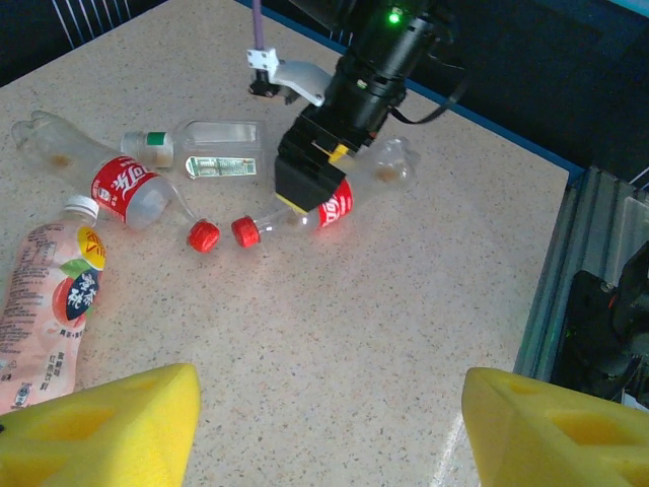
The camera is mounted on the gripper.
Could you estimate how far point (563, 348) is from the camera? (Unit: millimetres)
434 millimetres or so.
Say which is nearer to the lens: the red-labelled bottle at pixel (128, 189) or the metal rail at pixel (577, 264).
Should be the red-labelled bottle.
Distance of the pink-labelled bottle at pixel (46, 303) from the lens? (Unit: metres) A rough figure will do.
0.31 metres or so.
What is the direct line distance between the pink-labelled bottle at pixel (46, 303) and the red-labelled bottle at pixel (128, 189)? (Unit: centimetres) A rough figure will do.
Best guess: 13 centimetres.
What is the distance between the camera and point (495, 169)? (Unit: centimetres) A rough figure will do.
Roughly 57 centimetres from the viewpoint.
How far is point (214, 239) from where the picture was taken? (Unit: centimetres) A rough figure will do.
40 centimetres from the camera.
